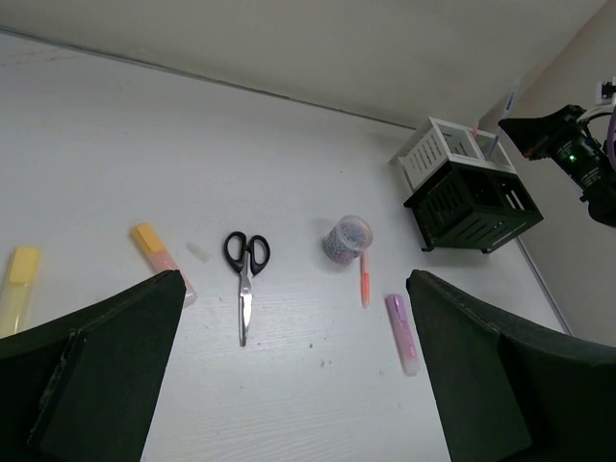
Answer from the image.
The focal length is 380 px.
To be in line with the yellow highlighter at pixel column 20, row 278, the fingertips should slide 29 cm to the left.
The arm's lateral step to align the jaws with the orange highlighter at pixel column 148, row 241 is 19 cm to the left.
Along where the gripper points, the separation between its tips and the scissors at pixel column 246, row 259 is 22 cm.
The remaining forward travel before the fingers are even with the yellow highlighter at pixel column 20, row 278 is 12 cm.
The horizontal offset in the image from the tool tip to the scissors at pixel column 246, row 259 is 8 cm to the left.
